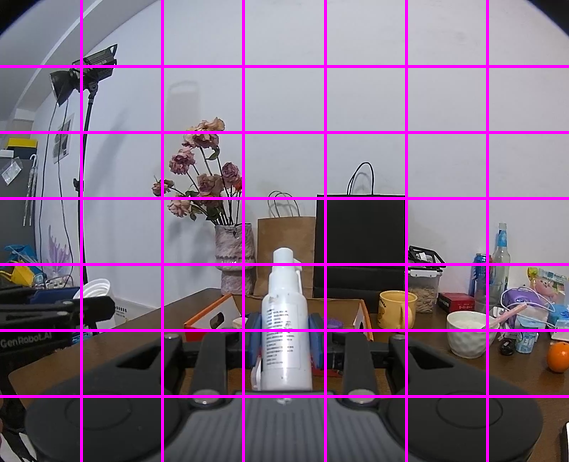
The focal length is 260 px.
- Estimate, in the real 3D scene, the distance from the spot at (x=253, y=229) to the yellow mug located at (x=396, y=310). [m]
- My estimate is 0.552 m.
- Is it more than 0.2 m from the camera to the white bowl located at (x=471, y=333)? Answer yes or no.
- yes
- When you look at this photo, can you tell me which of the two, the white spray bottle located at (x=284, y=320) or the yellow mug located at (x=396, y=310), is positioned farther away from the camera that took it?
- I think the yellow mug.
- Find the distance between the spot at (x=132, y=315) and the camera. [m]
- Depth: 1.214 m.
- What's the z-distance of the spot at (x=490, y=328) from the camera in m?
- That's 0.385 m.
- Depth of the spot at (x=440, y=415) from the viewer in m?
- Around 0.044 m.
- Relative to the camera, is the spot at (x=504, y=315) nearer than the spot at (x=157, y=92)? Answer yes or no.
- yes
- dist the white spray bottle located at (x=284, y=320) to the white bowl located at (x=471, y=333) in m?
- ~0.425 m
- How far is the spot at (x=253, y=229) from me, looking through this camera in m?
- The camera is 0.907 m from the spot at (x=253, y=229).
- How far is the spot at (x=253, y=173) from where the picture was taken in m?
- Close to 0.886 m.
